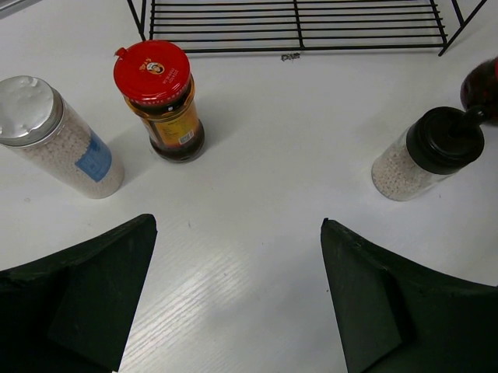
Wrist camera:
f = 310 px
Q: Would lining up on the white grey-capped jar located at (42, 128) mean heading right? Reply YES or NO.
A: NO
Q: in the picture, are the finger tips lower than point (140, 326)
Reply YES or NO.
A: NO
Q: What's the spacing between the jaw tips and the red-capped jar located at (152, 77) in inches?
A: 6.8
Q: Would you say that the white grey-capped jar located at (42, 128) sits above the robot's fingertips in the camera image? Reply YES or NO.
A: YES
